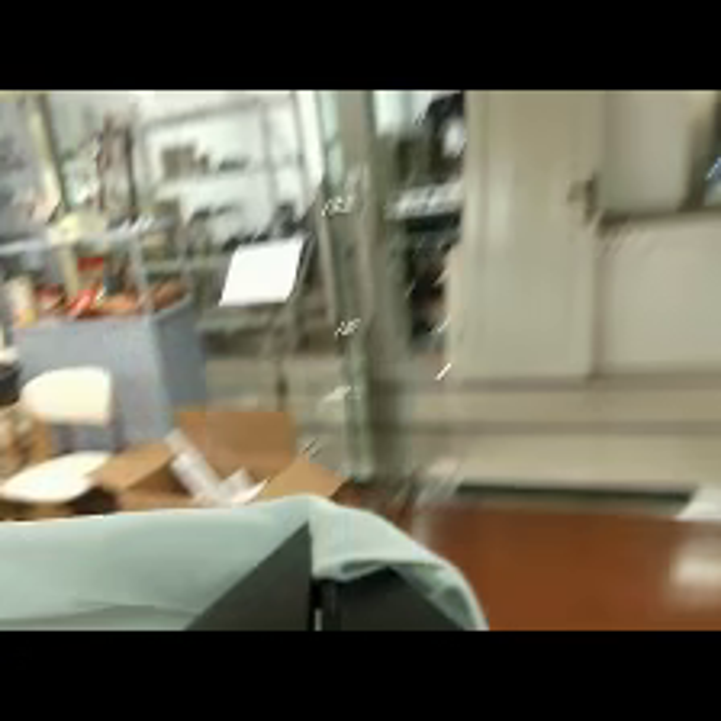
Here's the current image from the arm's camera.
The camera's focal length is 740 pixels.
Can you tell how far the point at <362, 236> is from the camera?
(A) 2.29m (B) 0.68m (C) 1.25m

A

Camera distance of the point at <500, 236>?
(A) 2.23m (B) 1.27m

A

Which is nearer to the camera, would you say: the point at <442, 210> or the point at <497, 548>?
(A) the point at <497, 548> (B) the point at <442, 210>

A

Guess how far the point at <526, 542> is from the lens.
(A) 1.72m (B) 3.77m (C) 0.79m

A

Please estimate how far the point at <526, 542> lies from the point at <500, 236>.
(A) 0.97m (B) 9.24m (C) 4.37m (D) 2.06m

A

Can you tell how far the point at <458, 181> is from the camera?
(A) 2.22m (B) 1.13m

A

